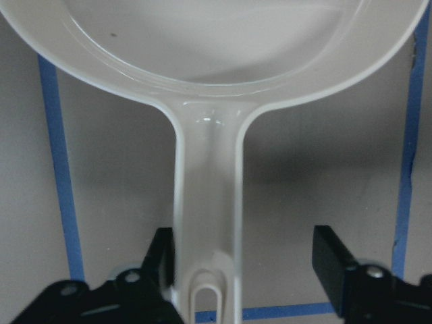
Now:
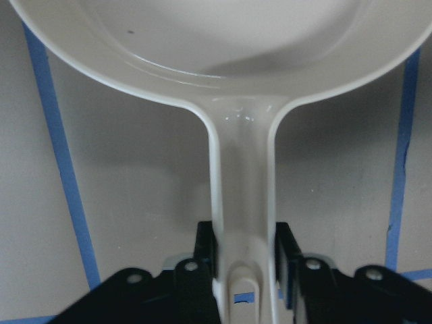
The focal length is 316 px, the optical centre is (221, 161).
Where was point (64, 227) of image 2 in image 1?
[53, 224]
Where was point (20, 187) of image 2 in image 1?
[11, 179]
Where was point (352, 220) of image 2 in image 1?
[355, 233]
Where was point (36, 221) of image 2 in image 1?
[24, 216]
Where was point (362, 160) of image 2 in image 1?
[367, 169]
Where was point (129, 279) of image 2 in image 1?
on the gripper
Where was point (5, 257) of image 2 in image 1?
out of view
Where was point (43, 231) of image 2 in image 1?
[30, 227]
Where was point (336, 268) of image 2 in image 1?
on the gripper
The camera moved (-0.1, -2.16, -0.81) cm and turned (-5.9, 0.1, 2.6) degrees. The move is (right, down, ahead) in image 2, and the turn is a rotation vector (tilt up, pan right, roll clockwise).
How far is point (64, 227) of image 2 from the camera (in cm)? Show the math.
Match in image 1: (53, 224)
Lens distortion: small
With the camera's turn undone = (53, 224) rotated by (5.9, -0.1, -2.6) degrees = (57, 198)
Disparity in y = 198 - 227 = -29 px
Pixels from centre = 198 - 161 = 37 px
Depth = (focal length * move down - pixels from centre * move ahead) / disparity = (316 * (-2.16) - 37 * (-0.81)) / (-29) = (-682.56 - (-29.97)) / (-29) = -652.59 / (-29) = 22.5 cm
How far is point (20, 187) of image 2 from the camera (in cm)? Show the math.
Match in image 1: (11, 179)
Lens distortion: small
With the camera's turn undone = (11, 179) rotated by (5.9, -0.1, -2.6) degrees = (11, 156)
Disparity in y = 156 - 187 = -31 px
Pixels from centre = 156 - 161 = -5 px
Depth = (focal length * move down - pixels from centre * move ahead) / disparity = (316 * (-2.16) - (-5) * (-0.81)) / (-31) = (-682.56 - 4.05) / (-31) = -686.61 / (-31) = 22.1 cm
